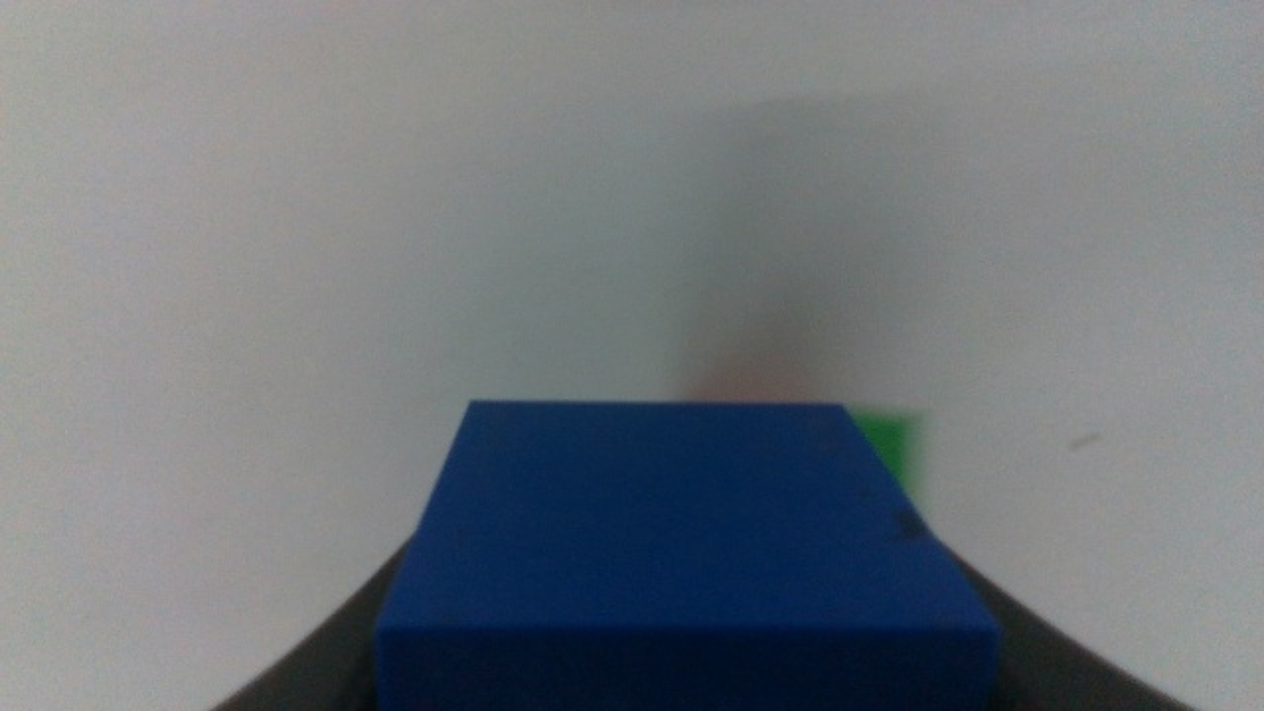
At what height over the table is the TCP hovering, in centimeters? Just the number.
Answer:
18
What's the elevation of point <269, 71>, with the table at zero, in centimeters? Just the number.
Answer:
0
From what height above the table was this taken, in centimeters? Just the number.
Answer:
30
